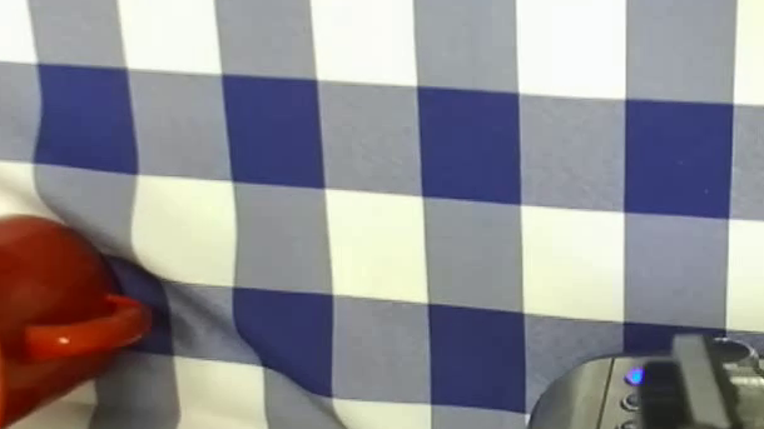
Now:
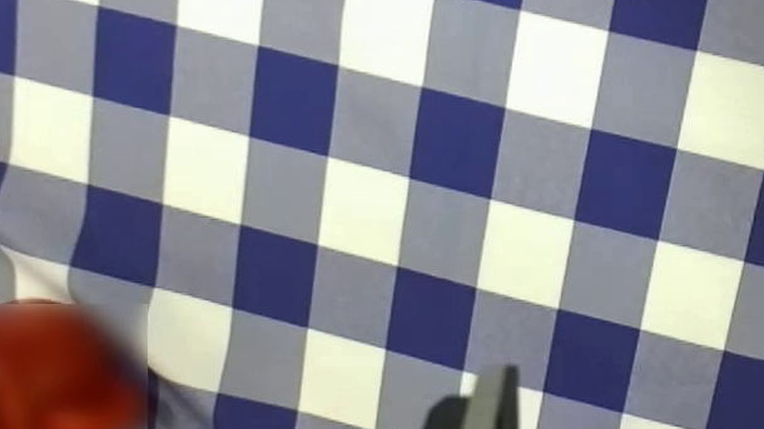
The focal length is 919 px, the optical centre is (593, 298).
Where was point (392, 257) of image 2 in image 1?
[410, 75]
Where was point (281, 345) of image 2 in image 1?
[297, 216]
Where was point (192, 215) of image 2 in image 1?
[164, 76]
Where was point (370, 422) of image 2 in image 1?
[420, 292]
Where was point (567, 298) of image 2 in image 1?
[635, 83]
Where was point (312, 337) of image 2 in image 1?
[332, 199]
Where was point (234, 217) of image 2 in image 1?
[213, 64]
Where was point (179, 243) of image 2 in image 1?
[155, 114]
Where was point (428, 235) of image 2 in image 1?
[447, 40]
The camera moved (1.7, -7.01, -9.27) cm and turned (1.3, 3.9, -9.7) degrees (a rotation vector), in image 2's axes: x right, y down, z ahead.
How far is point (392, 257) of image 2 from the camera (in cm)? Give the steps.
Match in image 1: (410, 75)
Lens distortion: small
Corrected for the turn = (410, 75) rotated by (-1.3, -3.9, 9.7) degrees = (385, 61)
Shift in y = 61 - 257 = -196 px
Pixels from centre = 61 - 298 = -237 px
Depth = (focal length · move down - pixels from centre · move ahead) / shift = (919 · (-7.01) - (-237) · (-9.27)) / (-196) = (-6442.19 - 2196.99) / (-196) = -8639.18 / (-196) = 44.1 cm
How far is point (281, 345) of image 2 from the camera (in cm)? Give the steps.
Match in image 1: (297, 216)
Lens distortion: small
Corrected for the turn = (297, 216) rotated by (-1.3, -3.9, 9.7) degrees = (244, 180)
Shift in y = 180 - 345 = -165 px
Pixels from centre = 180 - 298 = -118 px
Depth = (focal length · move down - pixels from centre · move ahead) / shift = (919 · (-7.01) - (-118) · (-9.27)) / (-165) = (-6442.19 - 1093.86) / (-165) = -7536.05 / (-165) = 45.7 cm
